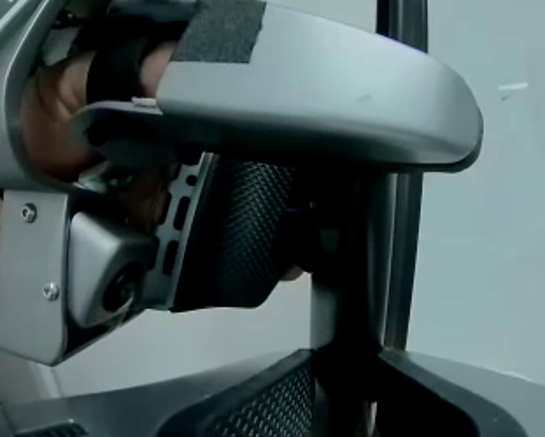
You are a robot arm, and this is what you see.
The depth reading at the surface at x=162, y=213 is 5 inches.
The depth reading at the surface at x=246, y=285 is 5 inches.
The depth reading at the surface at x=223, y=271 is 5 inches.
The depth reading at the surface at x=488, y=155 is 11 inches.
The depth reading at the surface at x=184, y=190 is 4 inches.
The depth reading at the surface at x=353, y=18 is 9 inches.
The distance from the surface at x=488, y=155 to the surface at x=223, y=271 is 14 inches.
